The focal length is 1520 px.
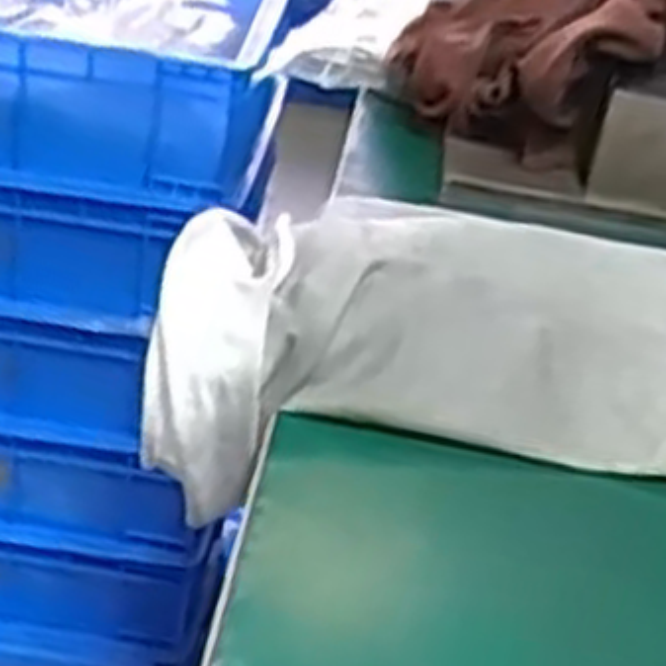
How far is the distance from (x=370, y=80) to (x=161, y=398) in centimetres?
35.3

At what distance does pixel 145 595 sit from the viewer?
118.3 centimetres

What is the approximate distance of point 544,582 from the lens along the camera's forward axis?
0.575 m

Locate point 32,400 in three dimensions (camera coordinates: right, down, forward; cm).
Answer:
(-22.1, 4.9, 110.6)

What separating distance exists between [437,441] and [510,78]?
278 mm

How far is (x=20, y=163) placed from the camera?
1.015 m

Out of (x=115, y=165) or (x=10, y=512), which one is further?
(x=10, y=512)

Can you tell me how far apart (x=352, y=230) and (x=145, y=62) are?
15.14 inches

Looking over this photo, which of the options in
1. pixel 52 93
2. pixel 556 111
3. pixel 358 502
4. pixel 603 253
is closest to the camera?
pixel 358 502

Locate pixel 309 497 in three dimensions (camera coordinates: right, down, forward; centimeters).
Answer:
(-0.9, 6.2, 57.0)

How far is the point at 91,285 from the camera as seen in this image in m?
1.046

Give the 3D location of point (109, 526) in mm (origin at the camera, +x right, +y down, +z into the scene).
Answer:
(-172, 149, 1156)

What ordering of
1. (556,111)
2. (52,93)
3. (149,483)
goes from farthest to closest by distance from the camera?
(149,483) → (52,93) → (556,111)

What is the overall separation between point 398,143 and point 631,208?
13.6 centimetres

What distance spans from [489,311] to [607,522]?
0.308 ft

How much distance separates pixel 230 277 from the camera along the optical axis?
59.5 cm

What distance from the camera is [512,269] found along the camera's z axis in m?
0.641

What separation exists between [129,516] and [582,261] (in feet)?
1.891

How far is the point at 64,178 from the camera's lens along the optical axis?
1.016m

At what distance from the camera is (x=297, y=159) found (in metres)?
1.237

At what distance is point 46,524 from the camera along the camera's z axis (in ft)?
3.810

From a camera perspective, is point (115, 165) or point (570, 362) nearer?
point (570, 362)
